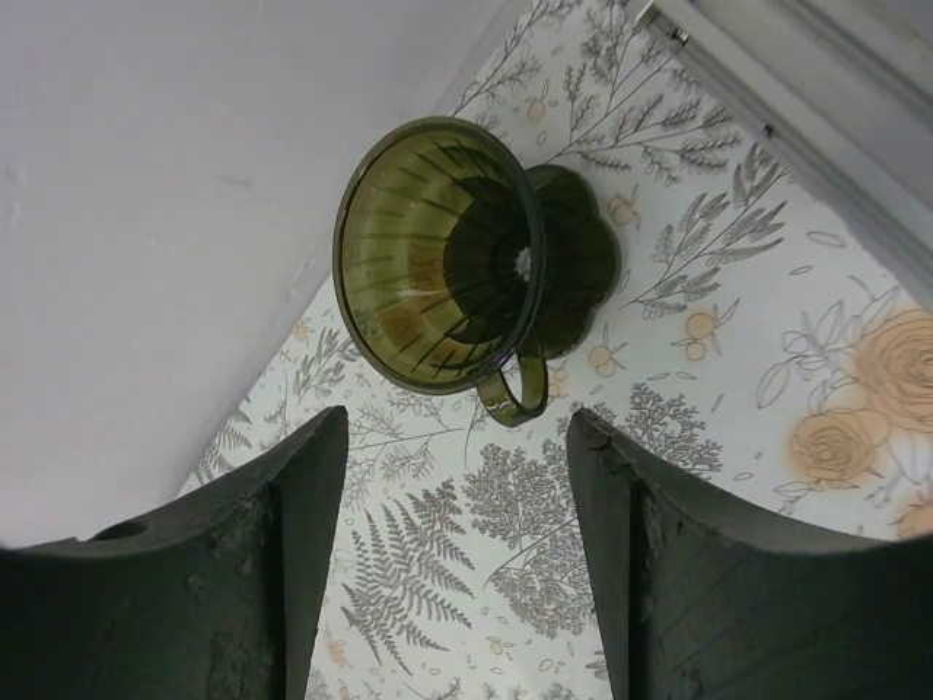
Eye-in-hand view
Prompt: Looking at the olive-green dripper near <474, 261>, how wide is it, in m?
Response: Looks like 0.123 meters.

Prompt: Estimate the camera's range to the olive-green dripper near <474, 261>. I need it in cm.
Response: 27.7 centimeters from the camera.

